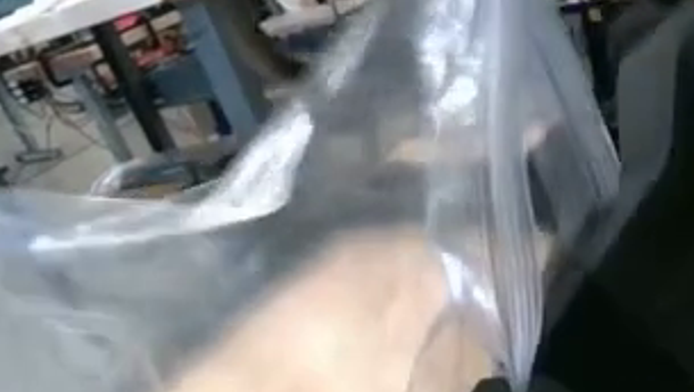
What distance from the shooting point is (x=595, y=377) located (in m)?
0.119

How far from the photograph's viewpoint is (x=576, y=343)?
11.9cm

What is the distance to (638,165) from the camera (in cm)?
12.1

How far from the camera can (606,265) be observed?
11.8cm

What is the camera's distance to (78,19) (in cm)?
145.8

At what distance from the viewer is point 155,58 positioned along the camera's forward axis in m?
2.797

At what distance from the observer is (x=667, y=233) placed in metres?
0.117

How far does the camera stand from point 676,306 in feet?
0.383

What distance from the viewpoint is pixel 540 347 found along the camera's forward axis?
0.120m
